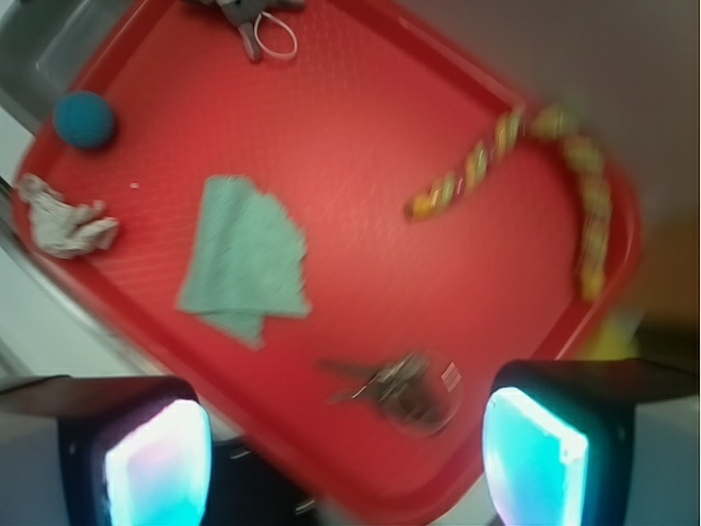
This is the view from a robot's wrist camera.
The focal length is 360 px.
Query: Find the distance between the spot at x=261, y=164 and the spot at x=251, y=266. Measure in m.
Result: approx. 0.077 m
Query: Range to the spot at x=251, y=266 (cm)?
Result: approx. 26.2 cm
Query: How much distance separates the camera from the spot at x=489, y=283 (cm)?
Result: approx. 26.8 cm
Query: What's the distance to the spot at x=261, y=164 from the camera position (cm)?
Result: approx. 27.0 cm
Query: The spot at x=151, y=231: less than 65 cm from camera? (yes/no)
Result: yes
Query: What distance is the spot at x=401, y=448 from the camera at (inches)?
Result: approx. 10.6 in
